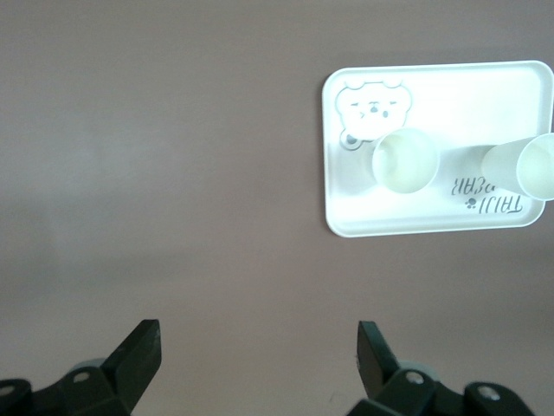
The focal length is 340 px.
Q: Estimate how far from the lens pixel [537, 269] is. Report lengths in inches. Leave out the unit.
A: 19.2
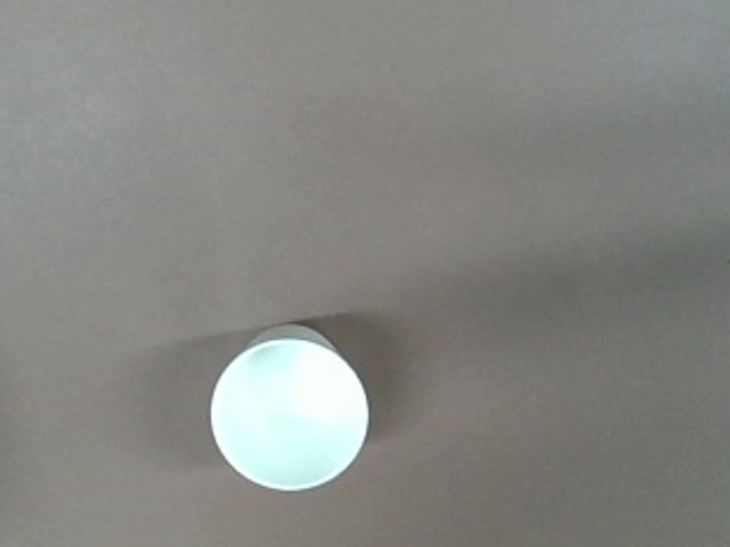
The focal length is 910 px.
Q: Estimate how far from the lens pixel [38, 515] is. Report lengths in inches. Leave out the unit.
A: 20.8
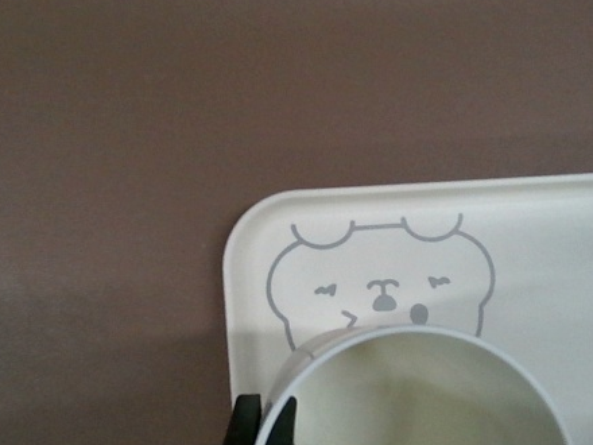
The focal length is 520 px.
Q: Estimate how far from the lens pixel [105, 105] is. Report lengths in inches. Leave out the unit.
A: 9.4
